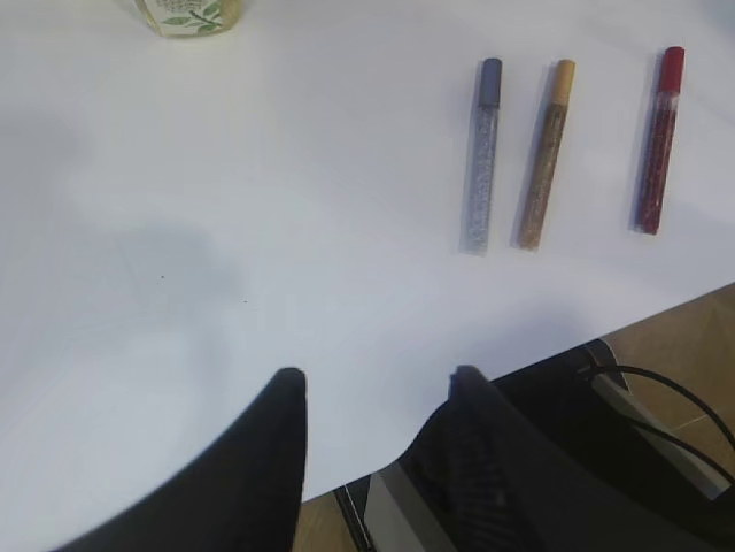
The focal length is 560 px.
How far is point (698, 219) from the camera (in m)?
0.392
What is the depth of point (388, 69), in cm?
37.6
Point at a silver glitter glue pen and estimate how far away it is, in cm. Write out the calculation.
Position in the image: (476, 223)
Opposite edges: (473, 253), (490, 58)
Apparent size = sqrt((490 - 473)^2 + (253 - 58)^2) = 196 px
Real size: about 12.9 cm
Distance = focal length * real size / apparent size = 560 * 12.9 / 196 = 36.9 cm
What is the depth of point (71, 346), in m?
0.344
